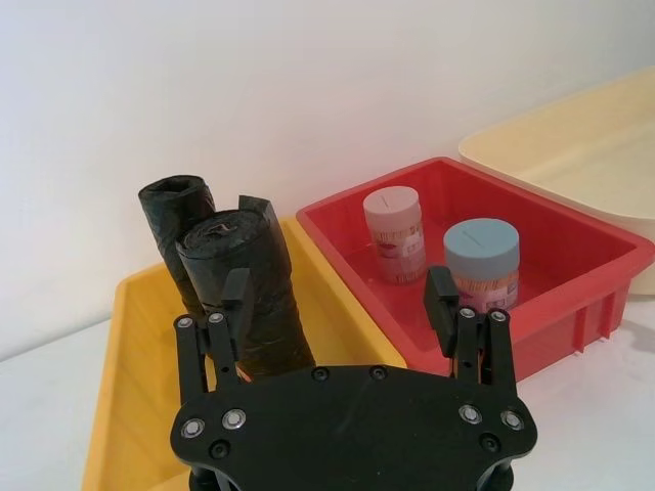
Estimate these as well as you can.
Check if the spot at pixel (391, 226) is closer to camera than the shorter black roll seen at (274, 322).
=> No
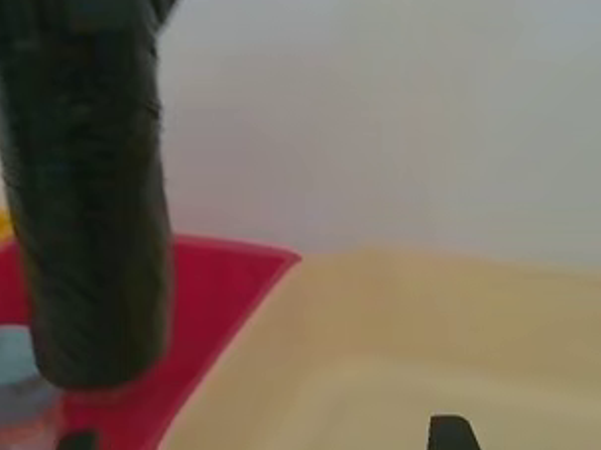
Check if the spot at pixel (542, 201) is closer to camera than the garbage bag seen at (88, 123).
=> No
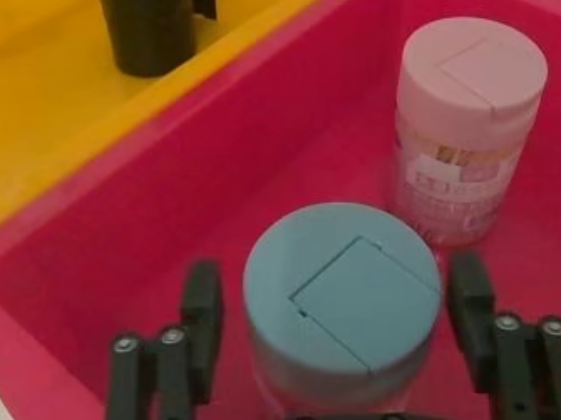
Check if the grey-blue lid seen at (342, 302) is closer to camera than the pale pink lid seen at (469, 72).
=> Yes
